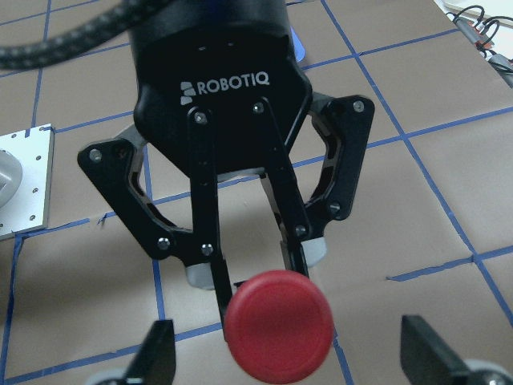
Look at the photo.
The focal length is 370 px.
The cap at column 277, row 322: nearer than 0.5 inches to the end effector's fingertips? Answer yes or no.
No
